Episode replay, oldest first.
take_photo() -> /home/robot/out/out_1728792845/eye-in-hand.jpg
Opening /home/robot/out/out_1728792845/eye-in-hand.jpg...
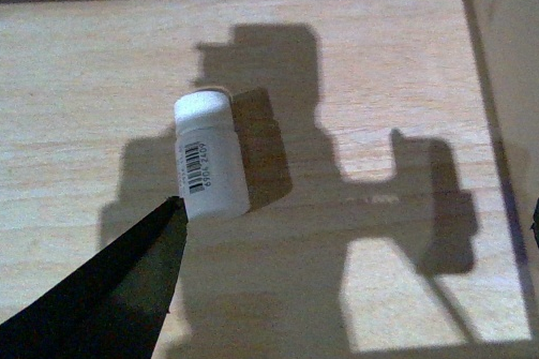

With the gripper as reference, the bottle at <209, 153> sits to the left.
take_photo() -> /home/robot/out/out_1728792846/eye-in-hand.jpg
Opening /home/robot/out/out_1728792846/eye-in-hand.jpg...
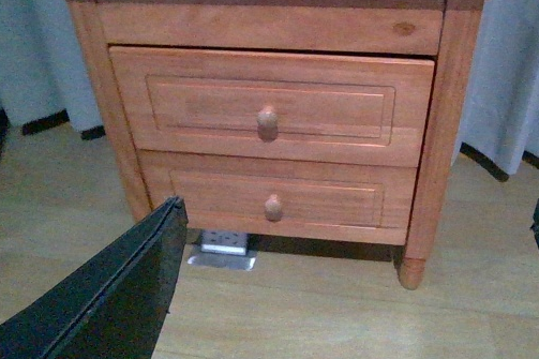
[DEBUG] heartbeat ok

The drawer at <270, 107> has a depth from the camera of 509 mm.
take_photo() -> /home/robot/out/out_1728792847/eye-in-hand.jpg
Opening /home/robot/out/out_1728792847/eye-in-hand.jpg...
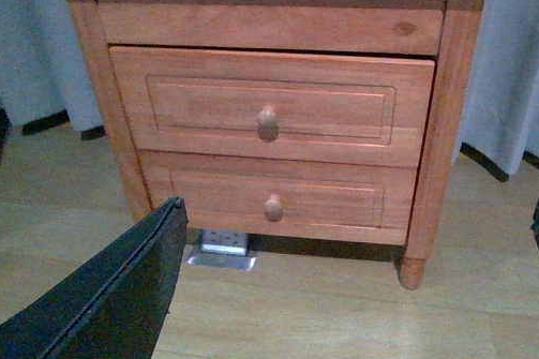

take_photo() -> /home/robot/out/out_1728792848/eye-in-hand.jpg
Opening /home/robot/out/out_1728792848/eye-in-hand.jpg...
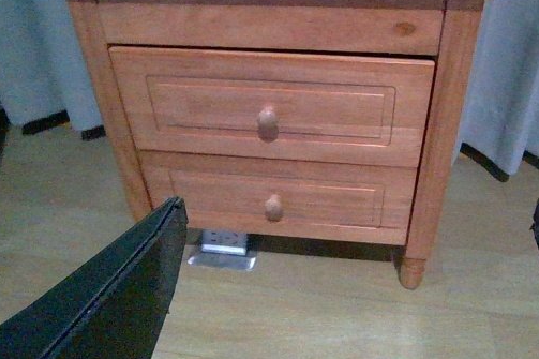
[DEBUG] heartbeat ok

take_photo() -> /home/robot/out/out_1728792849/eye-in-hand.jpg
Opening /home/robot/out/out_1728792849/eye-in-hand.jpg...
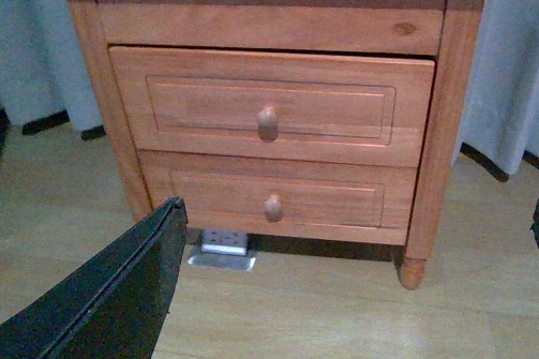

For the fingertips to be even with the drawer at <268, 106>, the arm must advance 371 mm.
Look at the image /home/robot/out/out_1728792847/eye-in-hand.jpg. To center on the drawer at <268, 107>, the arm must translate left.
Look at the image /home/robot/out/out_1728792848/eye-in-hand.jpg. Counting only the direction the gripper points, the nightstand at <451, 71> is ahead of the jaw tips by 355 mm.
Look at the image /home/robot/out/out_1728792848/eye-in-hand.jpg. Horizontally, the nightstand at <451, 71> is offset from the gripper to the right.
